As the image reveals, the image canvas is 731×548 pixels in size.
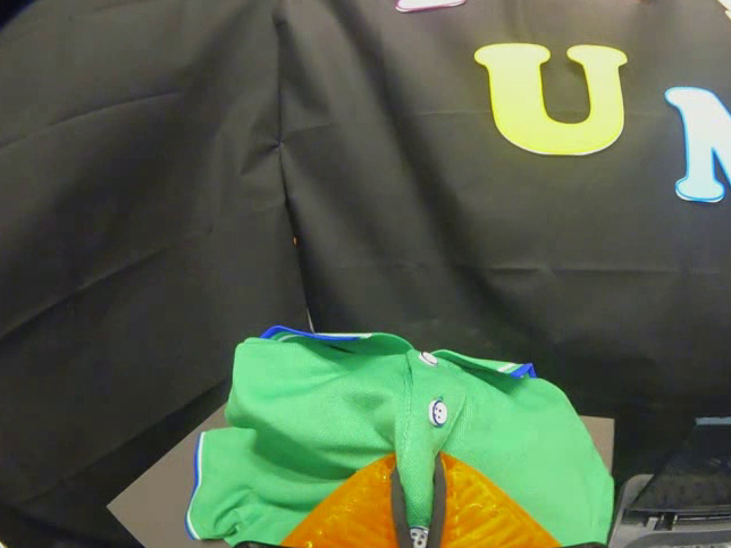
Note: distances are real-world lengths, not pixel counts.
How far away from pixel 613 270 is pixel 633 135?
0.350 m

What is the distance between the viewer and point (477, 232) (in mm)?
791

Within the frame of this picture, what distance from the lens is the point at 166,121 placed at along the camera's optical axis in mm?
638

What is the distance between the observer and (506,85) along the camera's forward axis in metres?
0.654

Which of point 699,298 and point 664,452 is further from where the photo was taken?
point 664,452

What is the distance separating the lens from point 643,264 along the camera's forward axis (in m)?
0.637

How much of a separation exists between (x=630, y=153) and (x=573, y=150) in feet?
0.413

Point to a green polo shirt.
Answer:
(330,431)

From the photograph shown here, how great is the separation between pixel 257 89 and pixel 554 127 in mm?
670

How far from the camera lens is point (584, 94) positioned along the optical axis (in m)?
0.595

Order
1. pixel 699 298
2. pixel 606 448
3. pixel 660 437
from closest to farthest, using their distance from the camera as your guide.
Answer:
pixel 606 448 → pixel 699 298 → pixel 660 437

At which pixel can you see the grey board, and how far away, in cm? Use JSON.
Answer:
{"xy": [159, 504], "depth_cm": 23.7}

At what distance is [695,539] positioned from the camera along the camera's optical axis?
202mm

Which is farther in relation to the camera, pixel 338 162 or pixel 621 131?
pixel 338 162

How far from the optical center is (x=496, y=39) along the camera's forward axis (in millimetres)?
617

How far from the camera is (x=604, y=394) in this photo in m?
0.756

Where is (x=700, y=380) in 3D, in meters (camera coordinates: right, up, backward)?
(0.827, -0.288, -0.607)

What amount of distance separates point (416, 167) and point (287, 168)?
29.7cm

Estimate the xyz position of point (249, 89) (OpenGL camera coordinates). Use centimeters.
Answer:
(-29.1, 49.8, -74.1)
